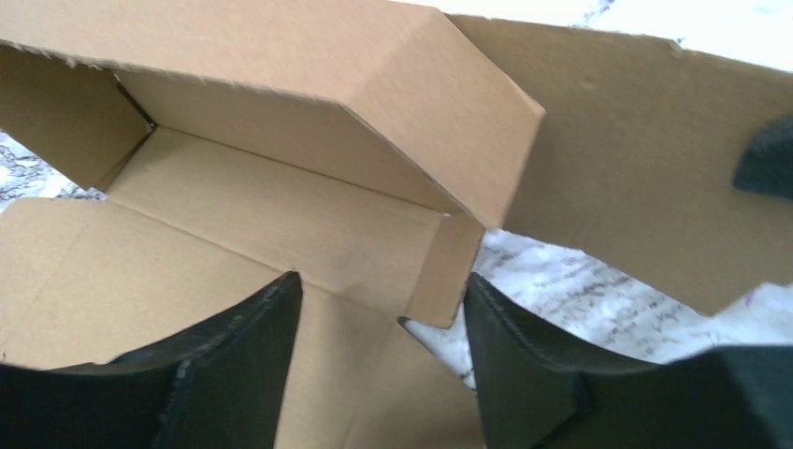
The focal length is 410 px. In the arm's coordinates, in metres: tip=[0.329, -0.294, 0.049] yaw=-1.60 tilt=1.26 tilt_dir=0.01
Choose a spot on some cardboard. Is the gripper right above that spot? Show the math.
Cardboard: pixel (298, 135)
Going straight down, the gripper lands at: (394, 300)
Gap right in the picture ~ -0.038 m
Gap up in the picture ~ 0.068 m
Picture right, in the arm's axes = (cos(yaw), sin(yaw)) = (cos(-1.60), sin(-1.60)) = (-0.029, -1.000)
Picture up, in the arm's axes = (-sin(yaw), cos(yaw)) = (1.000, -0.029)
Move = gap right * picture right + gap up * picture up = -0.038 * (-0.029, -1.000) + 0.068 * (1.000, -0.029) = (0.069, 0.036) m
Goal = tip + move = (0.329, -0.294) + (0.069, 0.036) = (0.398, -0.258) m
Length of the move = sqrt(0.069**2 + 0.036**2) = 0.078 m
Lined up (within 0.02 m)? 0.078 >= 0.02, so no
